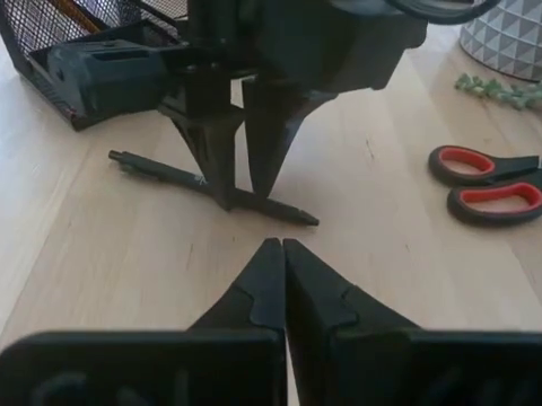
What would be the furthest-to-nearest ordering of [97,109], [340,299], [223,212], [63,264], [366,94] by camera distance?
[366,94]
[223,212]
[63,264]
[97,109]
[340,299]

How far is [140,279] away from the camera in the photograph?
19.0cm

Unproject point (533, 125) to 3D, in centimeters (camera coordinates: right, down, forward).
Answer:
(23.4, -6.9, 34.0)

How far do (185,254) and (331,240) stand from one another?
88 mm

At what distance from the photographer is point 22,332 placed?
6.43 inches

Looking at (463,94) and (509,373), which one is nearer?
(509,373)

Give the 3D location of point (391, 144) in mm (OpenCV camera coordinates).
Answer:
(95, -46, 297)

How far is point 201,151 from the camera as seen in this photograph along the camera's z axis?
0.205 metres

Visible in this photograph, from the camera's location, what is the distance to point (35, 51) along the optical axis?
0.277 metres

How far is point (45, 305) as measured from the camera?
0.174 meters

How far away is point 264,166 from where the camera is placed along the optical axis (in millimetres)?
235

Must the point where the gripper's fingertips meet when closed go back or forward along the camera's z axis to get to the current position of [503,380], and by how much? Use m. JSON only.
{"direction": "back", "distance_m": 0.073}

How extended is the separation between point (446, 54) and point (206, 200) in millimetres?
342

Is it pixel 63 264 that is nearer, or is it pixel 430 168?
pixel 63 264

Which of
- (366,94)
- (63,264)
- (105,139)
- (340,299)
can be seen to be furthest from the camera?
(366,94)

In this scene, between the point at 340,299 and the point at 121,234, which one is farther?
the point at 121,234

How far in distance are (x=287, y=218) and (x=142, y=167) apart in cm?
9.9

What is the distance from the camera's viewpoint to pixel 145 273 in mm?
193

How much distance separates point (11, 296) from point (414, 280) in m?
0.216

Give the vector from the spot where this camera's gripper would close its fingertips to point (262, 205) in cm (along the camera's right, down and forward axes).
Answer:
(-0.9, -1.7, 11.8)

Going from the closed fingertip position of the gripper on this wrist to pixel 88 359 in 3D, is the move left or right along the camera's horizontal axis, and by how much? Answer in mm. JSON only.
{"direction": "left", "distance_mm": 20}

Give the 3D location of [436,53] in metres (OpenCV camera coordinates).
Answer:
(0.184, -0.167, 0.417)

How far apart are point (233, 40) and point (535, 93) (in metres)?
0.318

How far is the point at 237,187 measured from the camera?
24.5cm

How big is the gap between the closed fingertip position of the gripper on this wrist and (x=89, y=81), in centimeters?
9.7

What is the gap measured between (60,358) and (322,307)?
0.149 ft

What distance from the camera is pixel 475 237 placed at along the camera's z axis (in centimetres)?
24.2
